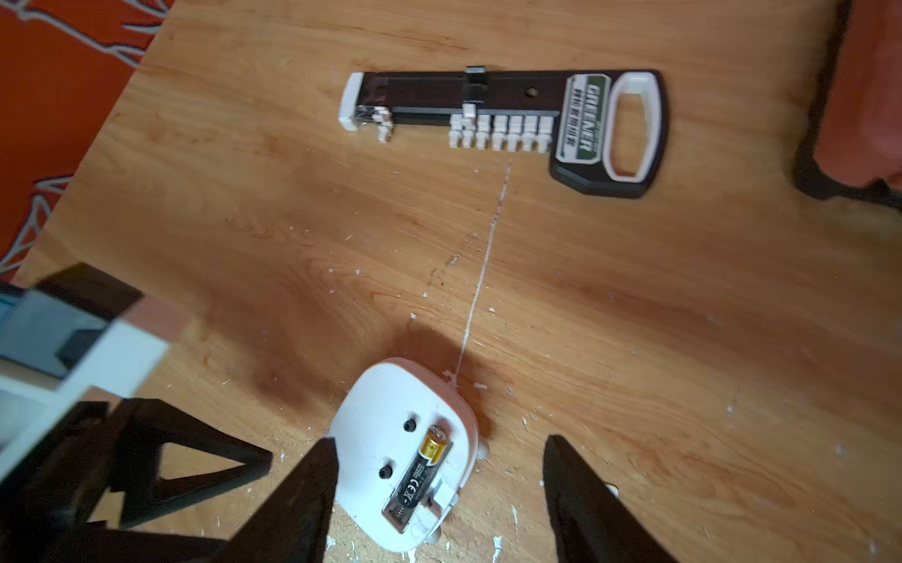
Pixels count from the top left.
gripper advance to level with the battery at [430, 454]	6 centimeters.
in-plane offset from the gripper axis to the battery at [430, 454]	Left by 1 centimeter, down by 9 centimeters.
